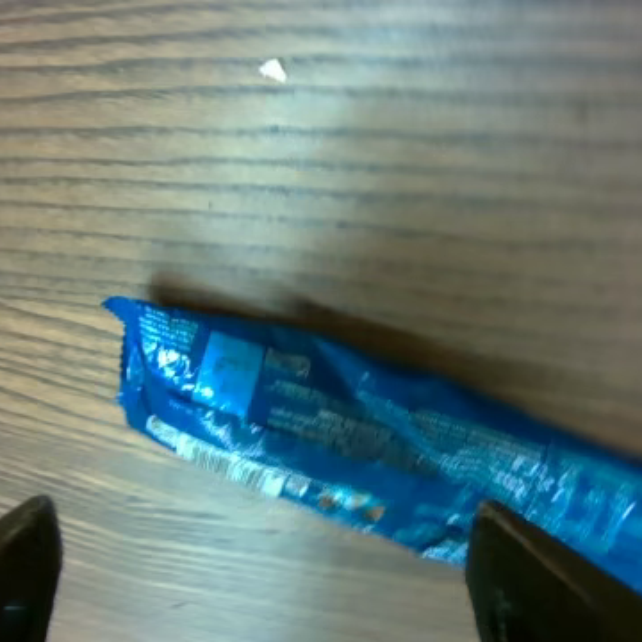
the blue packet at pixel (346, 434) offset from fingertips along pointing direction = 0.068 metres.
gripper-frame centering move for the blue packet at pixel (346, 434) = 0.025 metres to the right, 0.030 metres down.
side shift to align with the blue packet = 0.025 metres to the right.
